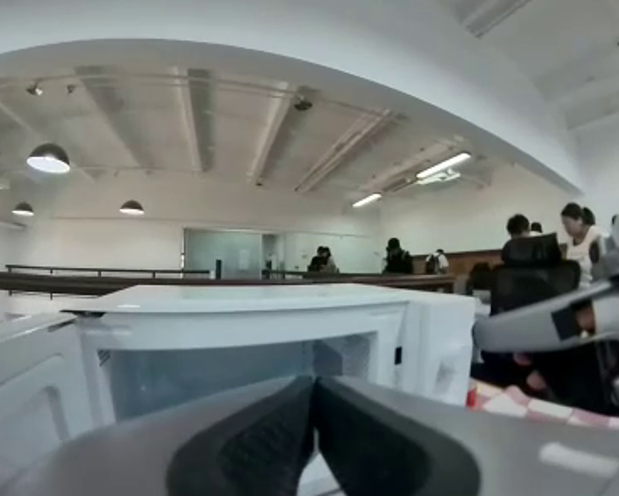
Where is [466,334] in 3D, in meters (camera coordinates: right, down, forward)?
(0.200, 0.111, 0.288)

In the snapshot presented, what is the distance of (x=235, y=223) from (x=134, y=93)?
9.735 ft

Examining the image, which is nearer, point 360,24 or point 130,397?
point 130,397

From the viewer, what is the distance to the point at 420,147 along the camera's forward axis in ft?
13.383

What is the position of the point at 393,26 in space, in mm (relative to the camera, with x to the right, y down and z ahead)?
(631, -1641, 1492)

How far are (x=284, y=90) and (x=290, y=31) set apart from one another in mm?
1669

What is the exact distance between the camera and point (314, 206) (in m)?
5.214

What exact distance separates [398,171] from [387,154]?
1.436ft

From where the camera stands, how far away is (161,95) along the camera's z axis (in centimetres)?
304.0

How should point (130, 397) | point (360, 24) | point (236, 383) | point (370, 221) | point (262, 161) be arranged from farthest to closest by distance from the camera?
point (370, 221), point (262, 161), point (360, 24), point (236, 383), point (130, 397)

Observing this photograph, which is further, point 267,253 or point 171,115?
point 267,253

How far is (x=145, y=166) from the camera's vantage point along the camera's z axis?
426.3cm

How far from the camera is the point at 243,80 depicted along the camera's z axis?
107.87 inches

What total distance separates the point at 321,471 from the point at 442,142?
4.748 m

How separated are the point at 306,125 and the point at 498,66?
2790 mm

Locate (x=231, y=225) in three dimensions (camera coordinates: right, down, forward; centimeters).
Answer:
(-158.4, -46.8, 506.2)

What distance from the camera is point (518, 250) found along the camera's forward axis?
3.905ft

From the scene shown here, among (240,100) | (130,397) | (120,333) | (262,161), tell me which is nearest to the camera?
(120,333)

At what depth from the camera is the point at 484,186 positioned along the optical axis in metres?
4.230

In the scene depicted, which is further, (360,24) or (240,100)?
(240,100)

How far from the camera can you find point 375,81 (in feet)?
4.457

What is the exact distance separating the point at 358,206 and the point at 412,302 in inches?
210.02

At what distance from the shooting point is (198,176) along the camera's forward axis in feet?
16.058
